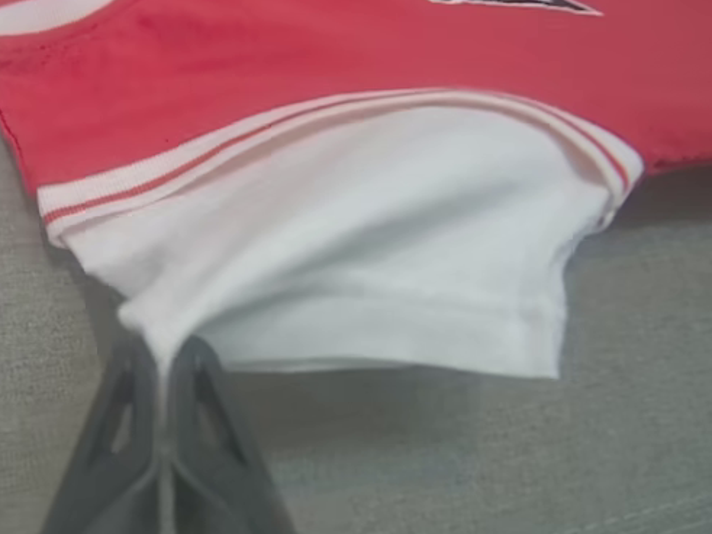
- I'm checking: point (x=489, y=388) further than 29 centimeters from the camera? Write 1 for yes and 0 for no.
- 0
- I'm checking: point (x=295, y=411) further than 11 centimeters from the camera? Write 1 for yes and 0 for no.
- 1
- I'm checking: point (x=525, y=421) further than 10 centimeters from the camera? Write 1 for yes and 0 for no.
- 1
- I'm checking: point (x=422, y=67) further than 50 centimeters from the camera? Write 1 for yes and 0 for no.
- 0
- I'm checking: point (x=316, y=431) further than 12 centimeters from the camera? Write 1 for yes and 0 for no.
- 1
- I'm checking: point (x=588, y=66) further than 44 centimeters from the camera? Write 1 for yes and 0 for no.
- 0
